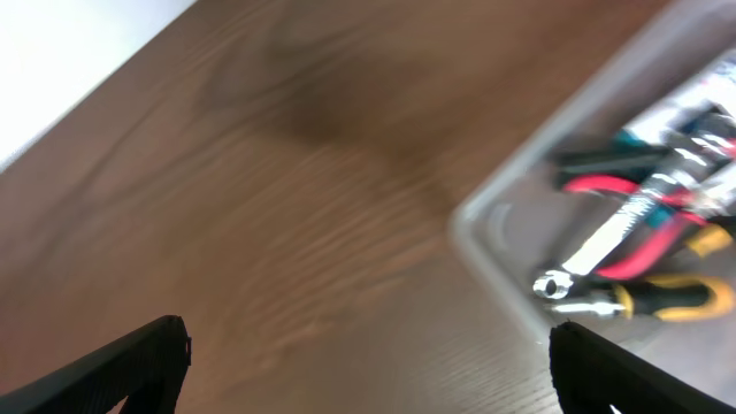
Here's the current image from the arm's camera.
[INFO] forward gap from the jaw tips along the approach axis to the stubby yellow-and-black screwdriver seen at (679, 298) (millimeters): 132
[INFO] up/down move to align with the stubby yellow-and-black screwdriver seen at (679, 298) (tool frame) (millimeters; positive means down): 97
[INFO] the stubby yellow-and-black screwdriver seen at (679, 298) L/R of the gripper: right
